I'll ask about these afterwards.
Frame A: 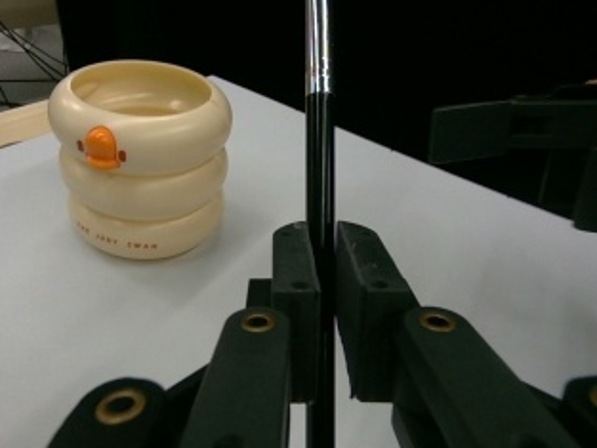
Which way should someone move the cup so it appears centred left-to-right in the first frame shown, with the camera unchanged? Right.
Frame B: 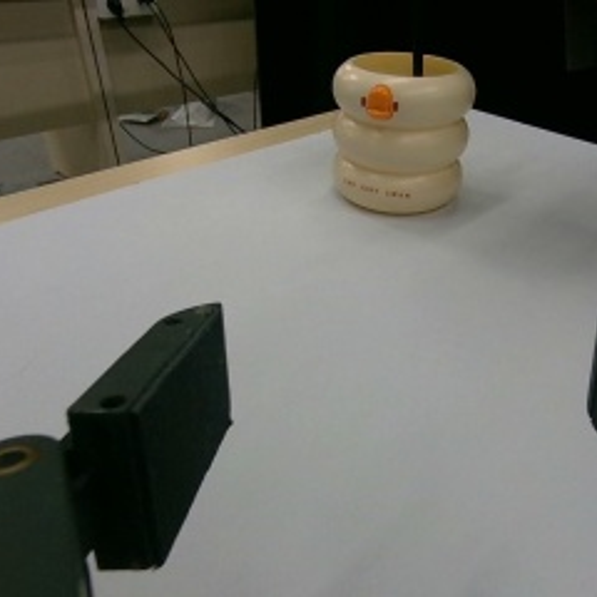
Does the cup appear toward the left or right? Right.
